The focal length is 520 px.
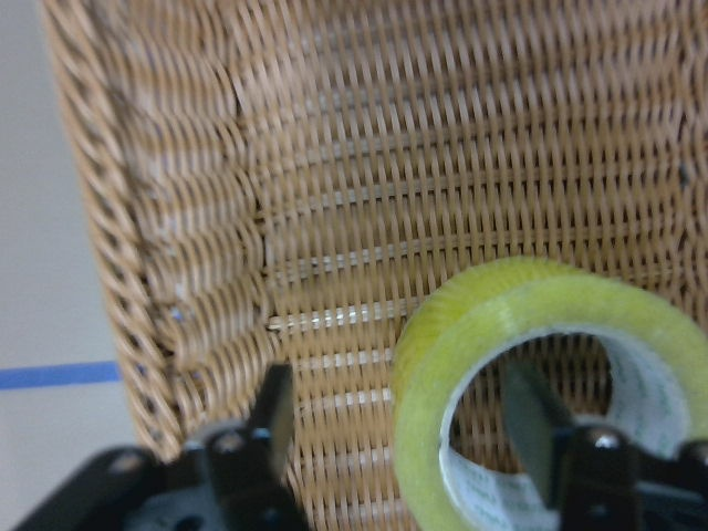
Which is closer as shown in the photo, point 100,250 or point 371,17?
point 100,250

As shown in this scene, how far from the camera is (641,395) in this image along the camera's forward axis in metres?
0.196

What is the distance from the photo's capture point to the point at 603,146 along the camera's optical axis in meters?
0.211

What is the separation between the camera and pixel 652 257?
0.716 ft

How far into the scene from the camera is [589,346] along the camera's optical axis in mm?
225

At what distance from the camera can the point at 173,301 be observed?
6.82 inches

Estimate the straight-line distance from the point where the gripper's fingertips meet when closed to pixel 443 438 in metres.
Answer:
0.026

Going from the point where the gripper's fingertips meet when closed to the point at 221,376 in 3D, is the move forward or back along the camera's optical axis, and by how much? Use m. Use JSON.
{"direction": "forward", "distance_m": 0.032}

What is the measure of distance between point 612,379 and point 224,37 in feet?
0.709

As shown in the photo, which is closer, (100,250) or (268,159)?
(100,250)

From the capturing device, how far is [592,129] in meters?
0.209

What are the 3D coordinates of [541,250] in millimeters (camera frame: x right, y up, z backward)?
(75, 6, -217)

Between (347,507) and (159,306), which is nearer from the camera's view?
(159,306)

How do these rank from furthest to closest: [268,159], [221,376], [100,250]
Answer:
[268,159]
[221,376]
[100,250]

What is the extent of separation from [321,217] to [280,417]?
0.106 metres

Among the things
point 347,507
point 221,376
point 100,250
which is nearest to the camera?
point 100,250

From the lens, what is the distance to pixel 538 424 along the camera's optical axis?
4.86 inches

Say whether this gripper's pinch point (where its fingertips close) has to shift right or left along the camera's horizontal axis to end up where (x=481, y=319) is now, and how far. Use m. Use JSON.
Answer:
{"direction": "right", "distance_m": 0.026}

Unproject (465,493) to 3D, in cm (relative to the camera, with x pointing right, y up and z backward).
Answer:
(3.9, -8.8, -19.7)

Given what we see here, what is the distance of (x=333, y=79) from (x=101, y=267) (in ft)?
0.371

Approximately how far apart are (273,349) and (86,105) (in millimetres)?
119

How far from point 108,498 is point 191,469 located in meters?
0.016

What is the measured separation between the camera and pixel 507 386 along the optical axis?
15.5 centimetres

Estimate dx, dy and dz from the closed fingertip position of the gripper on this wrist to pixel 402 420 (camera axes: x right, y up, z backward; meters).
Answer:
(0.001, -0.013, -0.010)

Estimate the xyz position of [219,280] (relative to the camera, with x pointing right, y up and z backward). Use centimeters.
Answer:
(-5.4, -0.6, -19.6)

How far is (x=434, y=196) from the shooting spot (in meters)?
0.217

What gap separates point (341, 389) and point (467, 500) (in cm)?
7.0
